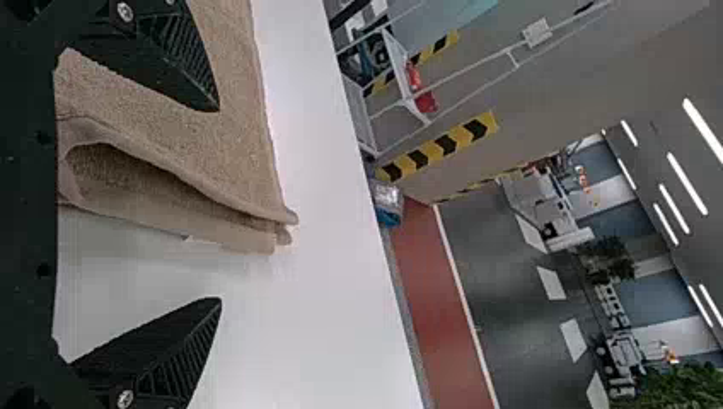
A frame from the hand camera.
* **camera-to-surface at (568, 331) distance:** 5.98 m
* **distance the surface at (515, 234) to the surface at (406, 246):** 3.79 m
* **the surface at (329, 193) vs the surface at (406, 246) farther:** The surface at (406, 246)
* **farther from camera (the surface at (515, 234) vs the surface at (294, 326)):** The surface at (515, 234)
